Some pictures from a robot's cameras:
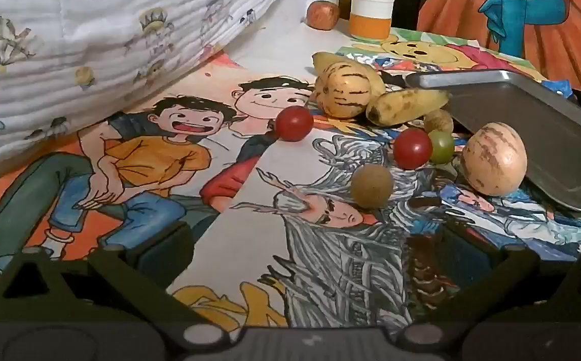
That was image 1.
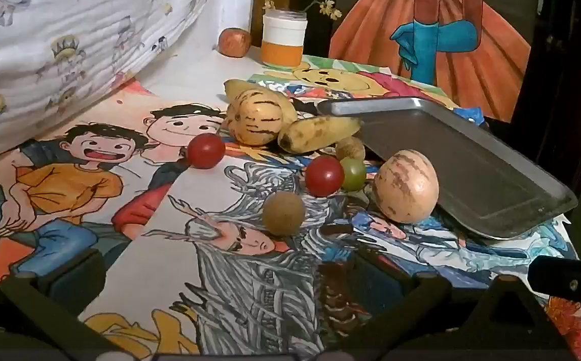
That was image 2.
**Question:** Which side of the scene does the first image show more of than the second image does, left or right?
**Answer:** left

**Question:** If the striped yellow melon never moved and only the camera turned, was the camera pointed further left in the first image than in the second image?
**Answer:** yes

